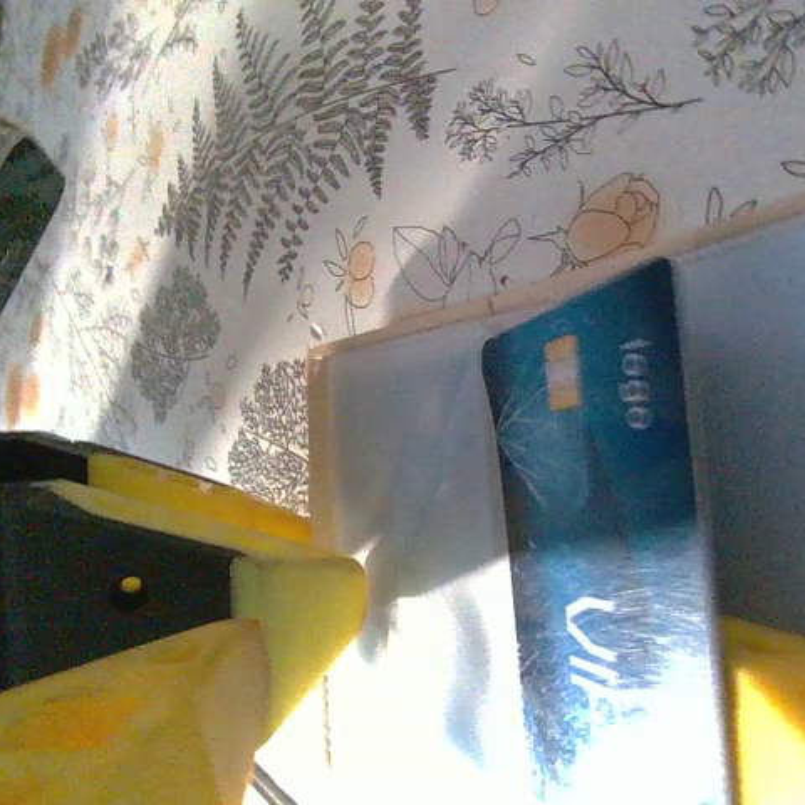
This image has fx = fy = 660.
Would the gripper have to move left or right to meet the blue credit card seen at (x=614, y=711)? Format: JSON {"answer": "right"}
